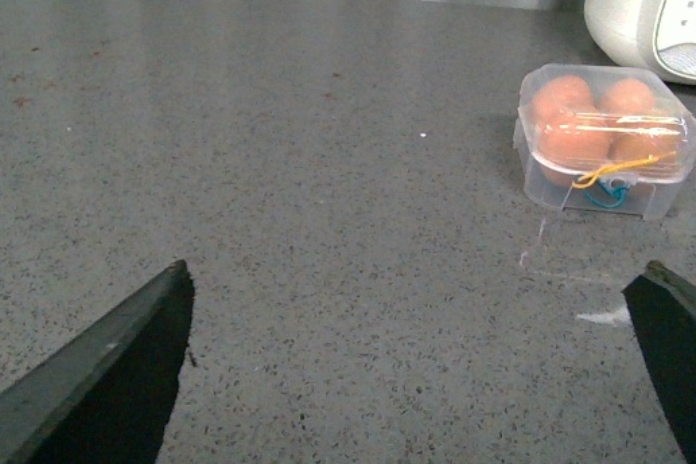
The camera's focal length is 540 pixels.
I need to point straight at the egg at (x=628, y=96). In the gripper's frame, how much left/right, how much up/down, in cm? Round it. right 17 cm / down 7 cm
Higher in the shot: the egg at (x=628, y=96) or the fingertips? the egg at (x=628, y=96)
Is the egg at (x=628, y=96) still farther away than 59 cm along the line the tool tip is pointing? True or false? false
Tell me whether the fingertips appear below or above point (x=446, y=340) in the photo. above
